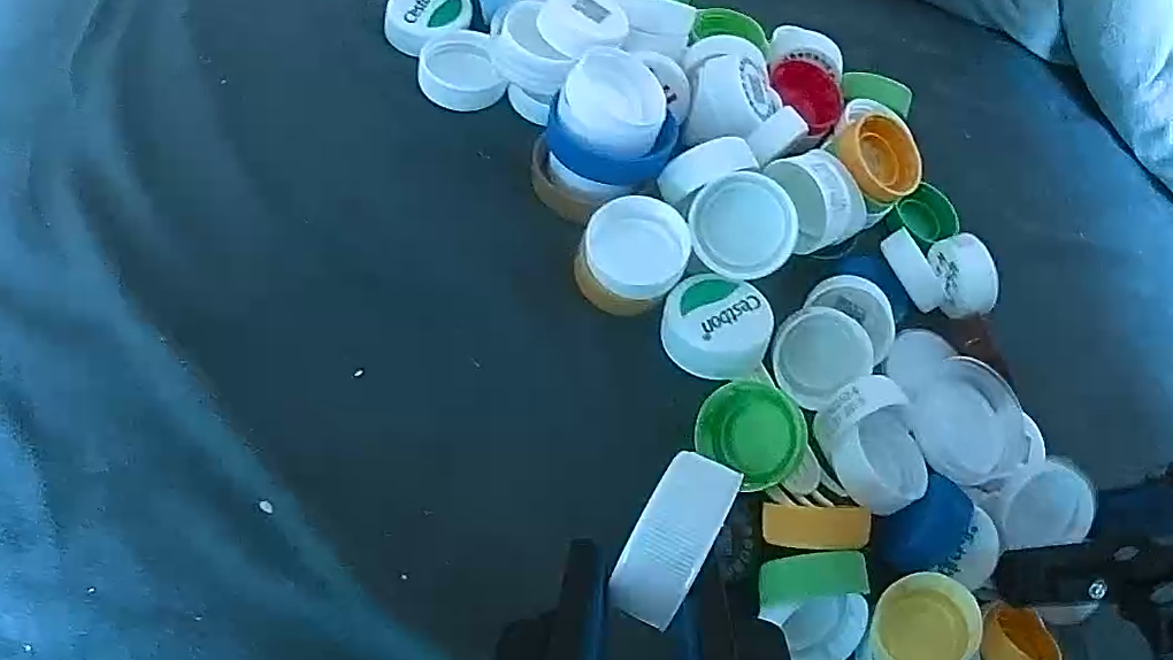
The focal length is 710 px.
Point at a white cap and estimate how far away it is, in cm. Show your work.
Position in the image: (675, 540)
Edge pixels: (632, 616), (712, 461)
Size in pixels = sqrt((712 - 632)^2 + (616 - 461)^2) = 174 px
Actual size: about 2.9 cm
Depth = focal length * actual size / size in pixels = 710 * 2.9 / 174 = 11.8 cm
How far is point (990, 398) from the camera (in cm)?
19.7
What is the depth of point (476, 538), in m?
0.168
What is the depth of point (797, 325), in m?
0.194
